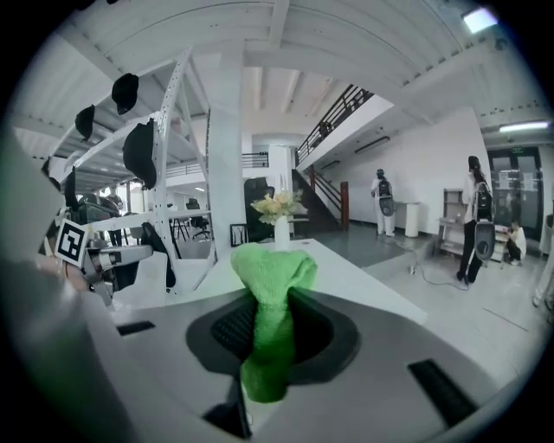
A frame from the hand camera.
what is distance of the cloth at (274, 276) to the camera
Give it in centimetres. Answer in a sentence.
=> The estimated depth of the cloth at (274, 276) from the camera is 9 cm.
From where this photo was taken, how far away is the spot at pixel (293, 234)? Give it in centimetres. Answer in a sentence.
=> From where the picture was taken, the spot at pixel (293, 234) is about 304 cm away.
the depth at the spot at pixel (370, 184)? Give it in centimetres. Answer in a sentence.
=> Relative to the camera, the spot at pixel (370, 184) sits at a depth of 327 cm.
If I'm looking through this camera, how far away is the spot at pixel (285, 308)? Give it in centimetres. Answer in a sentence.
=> From the viewpoint of this photo, the spot at pixel (285, 308) is 9 cm away.
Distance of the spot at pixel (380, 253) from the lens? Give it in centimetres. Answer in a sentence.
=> The camera is separated from the spot at pixel (380, 253) by 168 cm.
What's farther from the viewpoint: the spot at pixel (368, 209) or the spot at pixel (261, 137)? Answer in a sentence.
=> Looking at the spot at pixel (368, 209) and the spot at pixel (261, 137), the one further back is the spot at pixel (261, 137).
